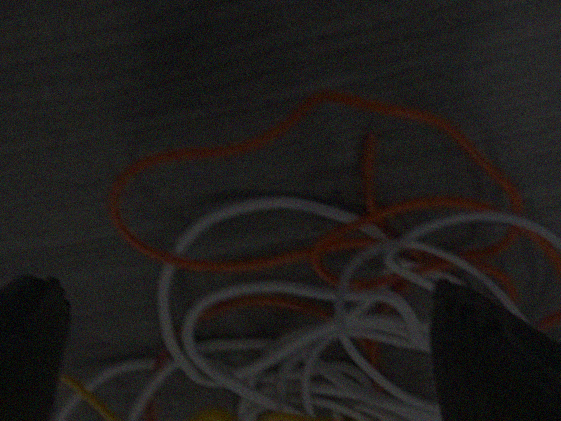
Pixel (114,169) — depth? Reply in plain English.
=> Roughly 18 cm from the viewpoint.
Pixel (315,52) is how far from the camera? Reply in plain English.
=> I'd estimate 17 cm.
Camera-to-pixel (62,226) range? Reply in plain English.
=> Depth: 19 cm.
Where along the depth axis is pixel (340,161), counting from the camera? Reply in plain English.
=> 18 cm from the camera.
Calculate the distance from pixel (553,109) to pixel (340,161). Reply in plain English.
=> I get 5 cm.
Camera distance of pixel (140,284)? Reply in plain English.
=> That's 20 cm.
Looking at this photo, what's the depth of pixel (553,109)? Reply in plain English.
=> It's 18 cm away.
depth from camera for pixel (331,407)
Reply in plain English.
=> I'd say 19 cm.
